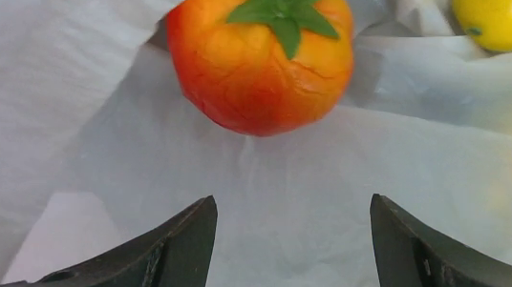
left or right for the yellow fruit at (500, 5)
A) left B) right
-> B
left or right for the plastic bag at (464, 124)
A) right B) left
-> A
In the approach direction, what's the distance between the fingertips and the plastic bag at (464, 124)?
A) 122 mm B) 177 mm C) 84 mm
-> C
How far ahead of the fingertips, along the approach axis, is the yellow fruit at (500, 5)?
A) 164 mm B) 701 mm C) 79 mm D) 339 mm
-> C
